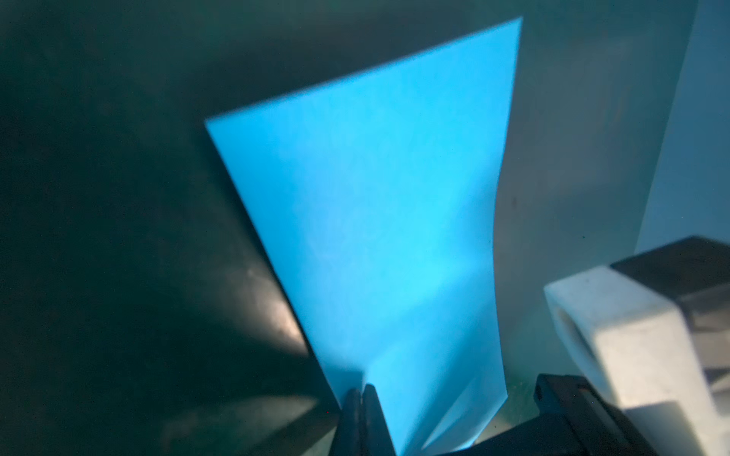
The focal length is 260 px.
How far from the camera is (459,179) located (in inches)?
3.77

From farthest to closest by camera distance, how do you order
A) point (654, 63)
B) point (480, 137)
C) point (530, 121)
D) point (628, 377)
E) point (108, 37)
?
1. point (654, 63)
2. point (530, 121)
3. point (480, 137)
4. point (628, 377)
5. point (108, 37)

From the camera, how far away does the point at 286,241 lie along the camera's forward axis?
6.8cm

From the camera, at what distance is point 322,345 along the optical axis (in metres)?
0.083

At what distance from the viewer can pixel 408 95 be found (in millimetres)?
73

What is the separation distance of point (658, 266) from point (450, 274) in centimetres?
6.3

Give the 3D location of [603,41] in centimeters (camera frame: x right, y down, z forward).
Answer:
(15.6, -11.9, 16.5)

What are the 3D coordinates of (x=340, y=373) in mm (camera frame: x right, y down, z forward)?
(-7, 45, 91)

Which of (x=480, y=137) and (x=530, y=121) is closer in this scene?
(x=480, y=137)

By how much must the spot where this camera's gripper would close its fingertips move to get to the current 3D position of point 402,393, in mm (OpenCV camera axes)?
(19, 14, 21)

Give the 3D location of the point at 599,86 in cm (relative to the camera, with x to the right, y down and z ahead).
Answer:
(16.5, -9.9, 17.7)

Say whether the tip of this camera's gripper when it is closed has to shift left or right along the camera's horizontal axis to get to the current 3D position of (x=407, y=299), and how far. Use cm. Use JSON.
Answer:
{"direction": "right", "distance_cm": 1.9}

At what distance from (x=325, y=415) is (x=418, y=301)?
5.2cm

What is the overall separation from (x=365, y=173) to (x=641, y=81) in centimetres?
33.0

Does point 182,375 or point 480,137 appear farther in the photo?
point 480,137

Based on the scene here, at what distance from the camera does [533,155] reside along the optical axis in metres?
0.140

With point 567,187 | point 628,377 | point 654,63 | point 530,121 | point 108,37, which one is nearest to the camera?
point 108,37

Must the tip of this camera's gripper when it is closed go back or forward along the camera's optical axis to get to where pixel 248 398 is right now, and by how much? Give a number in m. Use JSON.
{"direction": "back", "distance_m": 0.022}

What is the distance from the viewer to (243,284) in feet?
0.214

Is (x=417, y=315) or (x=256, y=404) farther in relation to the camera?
(x=417, y=315)

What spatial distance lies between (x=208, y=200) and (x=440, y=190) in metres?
0.072

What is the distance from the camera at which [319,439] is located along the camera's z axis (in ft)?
0.302

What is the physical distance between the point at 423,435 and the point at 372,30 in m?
0.166

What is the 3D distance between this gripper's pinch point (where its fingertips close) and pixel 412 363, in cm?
3.1

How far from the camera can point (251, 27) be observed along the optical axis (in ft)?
0.178

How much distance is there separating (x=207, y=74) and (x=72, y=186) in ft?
0.101

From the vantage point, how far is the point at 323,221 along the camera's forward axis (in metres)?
0.071
